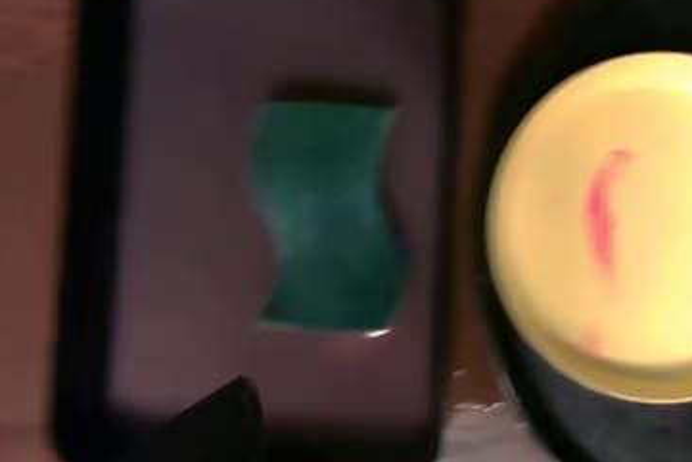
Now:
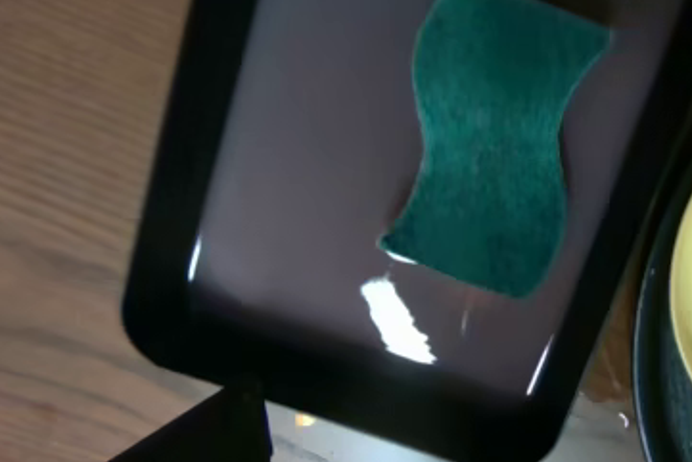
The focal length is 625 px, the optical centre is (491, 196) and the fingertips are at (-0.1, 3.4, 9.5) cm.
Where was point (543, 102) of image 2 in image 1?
[356, 175]
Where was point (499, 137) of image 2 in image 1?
[330, 211]
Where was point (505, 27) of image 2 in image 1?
[313, 130]
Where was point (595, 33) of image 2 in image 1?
[382, 114]
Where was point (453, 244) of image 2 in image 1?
[314, 301]
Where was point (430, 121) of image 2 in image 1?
[275, 216]
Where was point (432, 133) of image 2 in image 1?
[279, 224]
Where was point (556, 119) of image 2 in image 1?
[370, 184]
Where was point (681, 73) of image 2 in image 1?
[455, 123]
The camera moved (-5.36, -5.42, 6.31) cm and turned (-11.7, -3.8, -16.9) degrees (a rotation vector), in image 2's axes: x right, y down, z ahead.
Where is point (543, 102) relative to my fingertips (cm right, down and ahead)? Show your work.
Same point in image 1: (356, 175)
Lens distortion: small
With the camera's turn undone = (356, 175) rotated by (11.7, 3.8, 16.9) degrees = (426, 14)
Disparity in x = 426 - 543 = -117 px
Pixels from centre = 426 - 491 = -65 px
Depth = (focal length * move right - pixels from centre * move ahead) / disparity = (625 * (-5.36) - (-65) * 6.31) / (-117) = (-3350 - (-410.15)) / (-117) = -2939.85 / (-117) = 25.1 cm
Right of the camera = (x - centre x) * depth / focal length = (543 - 491) * 25.1 / 625 = 2.1 cm
Down from the camera = (y - centre y) * depth / focal length = (102 - 196) * 25.1 / 625 = -3.8 cm
From the fingertips = (right, down, depth) - fingertips = (2.1, -3.8, 25.1) - (-0.1, 3.4, 9.5) = (2.2, -7.2, 15.6) cm
Would the fingertips close on that exact spot? no
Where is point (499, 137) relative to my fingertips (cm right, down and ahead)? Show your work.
Same point in image 1: (330, 211)
Lens distortion: small
With the camera's turn undone = (330, 211) rotated by (11.7, 3.8, 16.9) degrees = (391, 42)
Disparity in x = 391 - 499 = -108 px
Pixels from centre = 391 - 491 = -100 px
Depth = (focal length * move right - pixels from centre * move ahead) / disparity = (625 * (-5.36) - (-100) * 6.31) / (-108) = (-3350 - (-631)) / (-108) = -2719 / (-108) = 25.2 cm
Right of the camera = (x - centre x) * depth / focal length = (499 - 491) * 25.2 / 625 = 0.3 cm
Down from the camera = (y - centre y) * depth / focal length = (137 - 196) * 25.2 / 625 = -2.4 cm
From the fingertips = (right, down, depth) - fingertips = (0.3, -2.4, 25.2) - (-0.1, 3.4, 9.5) = (0.4, -5.8, 15.7) cm
Would the fingertips close on that exact spot? no
